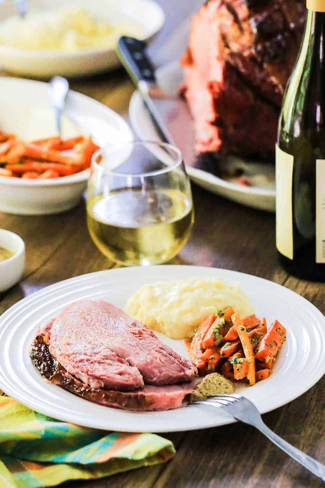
The camera sees the knife with black handle at pixel 143,78 at a depth of 48.9 inches.
By my estimate, the white ceramic dish at pixel 206,177 is 42.3 inches from the camera.
The 3D distance between the sliced ham slice at pixel 108,396 and the point at 197,321 comes to 4.9 inches.
The camera depth at the sliced ham slice at pixel 108,396 is 29.8 inches.
The range from the camera to the glazed carrot stick at pixel 245,346 is 31.3 inches.
In camera coordinates, the wine glass at pixel 139,202 has a depth of 38.3 inches.
